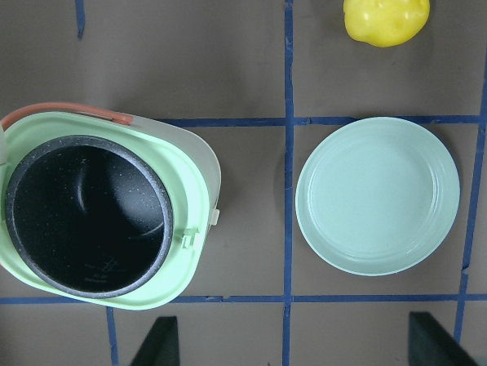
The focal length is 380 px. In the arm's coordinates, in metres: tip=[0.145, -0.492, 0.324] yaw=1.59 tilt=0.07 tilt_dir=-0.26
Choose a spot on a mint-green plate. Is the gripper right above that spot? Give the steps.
Mint-green plate: pixel (378, 194)
Where the gripper would land: (277, 188)
Offset right in the image ≈ 0.128 m
Offset up in the image ≈ -0.009 m
Image right, in the arm's axes = (cos(yaw), sin(yaw)) = (cos(1.59), sin(1.59)) = (-0.019, 1.000)
Image up, in the arm's axes = (-sin(yaw), cos(yaw)) = (-1.000, -0.019)
Move = offset right * image right + offset up * image up = 0.128 * (-0.019, 1.000) + (-0.009) * (-1.000, -0.019) = (0.007, 0.128) m
New position = tip + move = (0.145, -0.492) + (0.007, 0.128) = (0.152, -0.364) m
Length of the move = sqrt(0.007^2 + 0.128^2) = 0.128 m
Lined up (within 0.02 m)? 0.128 >= 0.02, so no
